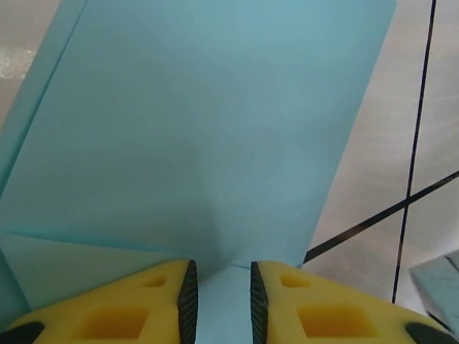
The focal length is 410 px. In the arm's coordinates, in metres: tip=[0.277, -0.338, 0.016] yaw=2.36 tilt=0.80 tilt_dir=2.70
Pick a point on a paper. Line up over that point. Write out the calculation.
Paper: at (220, 87)
Where the gripper would land: (202, 265)
Offset right in the image ~ 0.006 m
Offset up in the image ~ 0.044 m
Image right, in the arm's axes = (cos(yaw), sin(yaw)) = (cos(2.36), sin(2.36)) = (-0.710, 0.704)
Image up, in the arm's axes = (-sin(yaw), cos(yaw)) = (-0.704, -0.710)
Move = offset right * image right + offset up * image up = 0.006 * (-0.710, 0.704) + 0.044 * (-0.704, -0.710) = (-0.035, -0.027) m
New position = tip + move = (0.277, -0.338) + (-0.035, -0.027) = (0.242, -0.365) m
Distance to move = sqrt((-0.035)**2 + (-0.027)**2) = 0.044 m
Lined up before moving (within 0.02 m)? 0.044 >= 0.02, so no
